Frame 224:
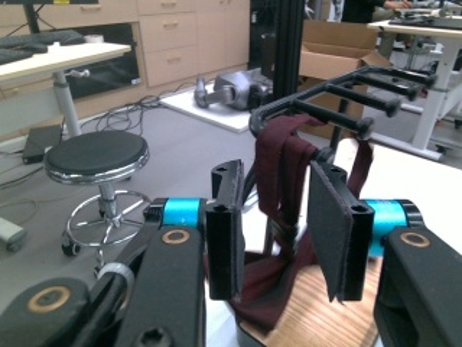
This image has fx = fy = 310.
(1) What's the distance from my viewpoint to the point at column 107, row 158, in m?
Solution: 0.96 metres
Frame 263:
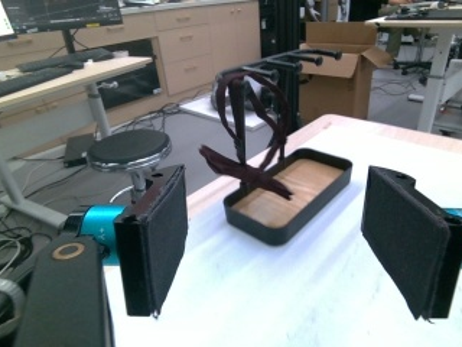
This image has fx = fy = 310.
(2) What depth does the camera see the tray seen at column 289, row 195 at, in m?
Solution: 0.40 metres
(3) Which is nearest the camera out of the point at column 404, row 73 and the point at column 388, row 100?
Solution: The point at column 388, row 100
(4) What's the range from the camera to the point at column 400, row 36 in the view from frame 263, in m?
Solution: 3.26 metres
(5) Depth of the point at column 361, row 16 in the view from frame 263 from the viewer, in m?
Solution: 3.47 metres
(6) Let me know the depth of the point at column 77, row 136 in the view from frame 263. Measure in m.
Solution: 2.31 metres
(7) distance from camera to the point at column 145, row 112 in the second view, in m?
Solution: 2.69 metres
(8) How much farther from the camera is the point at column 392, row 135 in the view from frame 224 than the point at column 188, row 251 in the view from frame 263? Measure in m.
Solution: 1.74 metres
